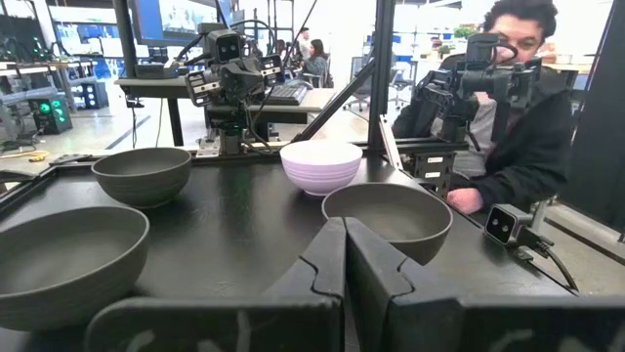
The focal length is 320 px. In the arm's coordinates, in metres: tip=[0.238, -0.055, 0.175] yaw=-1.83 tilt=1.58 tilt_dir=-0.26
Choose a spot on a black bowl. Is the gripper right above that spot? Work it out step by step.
Black bowl: pixel (74, 252)
Going straight down, the gripper lands: below the image
Error right in the image ≈ -0.280 m
Error up in the image ≈ 0.206 m
Image right, in the arm's axes = (cos(yaw), sin(yaw)) = (cos(-1.83), sin(-1.83)) = (-0.256, -0.967)
Image up, in the arm's axes = (-sin(yaw), cos(yaw)) = (0.967, -0.256)
Move = error right × image right + error up × image up = -0.280 × (-0.256, -0.967) + 0.206 × (0.967, -0.256) = (0.271, 0.218) m
Goal = tip + move = (0.238, -0.055) + (0.271, 0.218) = (0.509, 0.163) m
Distance to move = √(0.271² + 0.218²) = 0.348 m
Lined up (within 0.02 m)? 0.348 ≥ 0.02, so no
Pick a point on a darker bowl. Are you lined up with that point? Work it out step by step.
Darker bowl: pixel (404, 214)
Going straight down, the gripper lands: below the image
Error right in the image ≈ 0.102 m
Error up in the image ≈ 0.262 m
Image right, in the arm's axes = (cos(yaw), sin(yaw)) = (cos(-1.83), sin(-1.83)) = (-0.256, -0.967)
Image up, in the arm's axes = (-sin(yaw), cos(yaw)) = (0.967, -0.256)
Move = error right × image right + error up × image up = 0.102 × (-0.256, -0.967) + 0.262 × (0.967, -0.256) = (0.227, -0.166) m
Goal = tip + move = (0.238, -0.055) + (0.227, -0.166) = (0.465, -0.221) m
Distance to move = √(0.227² + (-0.166)²) = 0.281 m
Lined up (within 0.02 m)? 0.281 ≥ 0.02, so no
